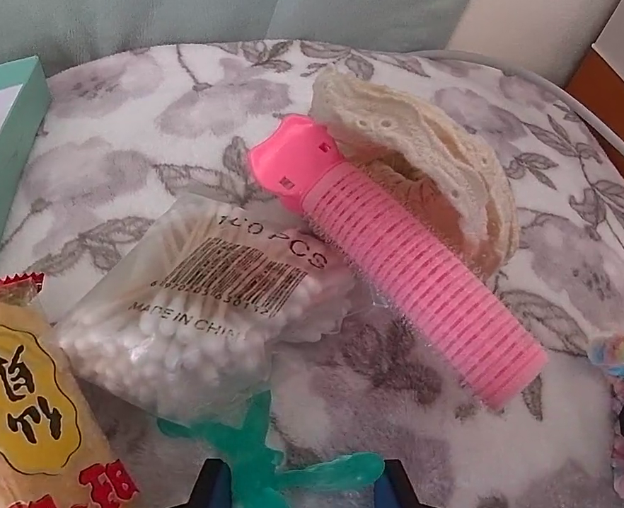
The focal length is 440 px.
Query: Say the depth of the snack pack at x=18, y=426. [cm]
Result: 7.8
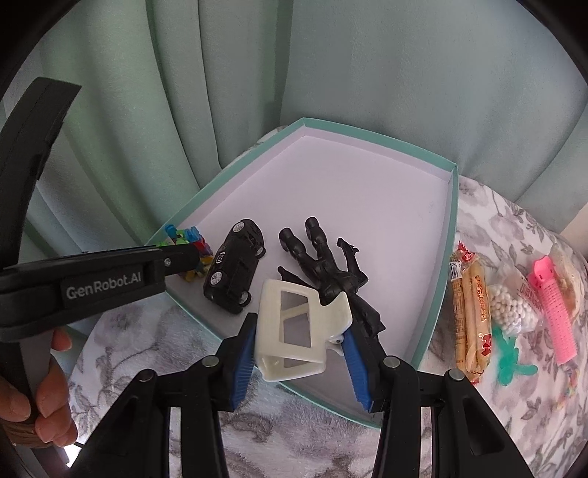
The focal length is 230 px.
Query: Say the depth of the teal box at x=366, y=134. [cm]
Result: 26.3
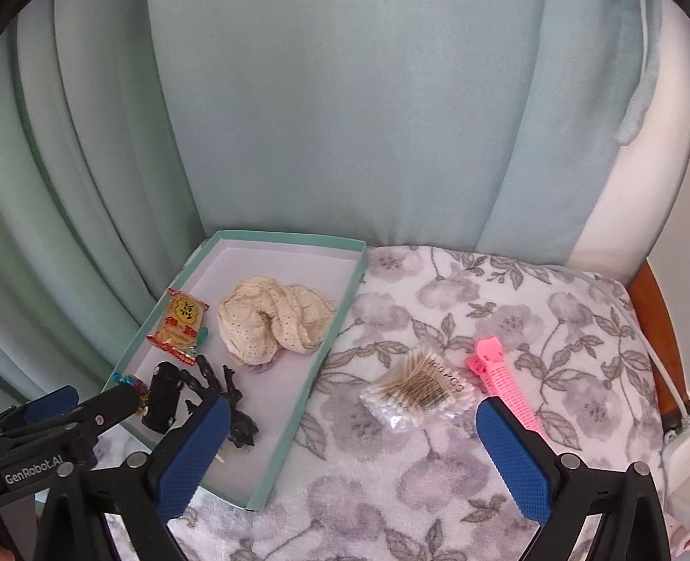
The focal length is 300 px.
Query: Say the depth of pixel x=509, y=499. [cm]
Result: 15.4
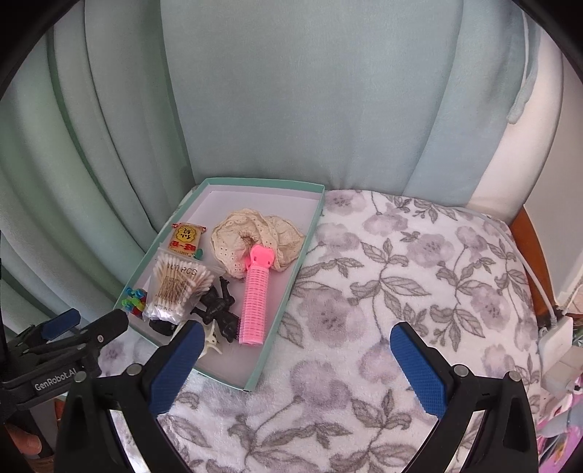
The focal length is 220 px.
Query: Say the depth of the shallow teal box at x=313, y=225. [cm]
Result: 28.9
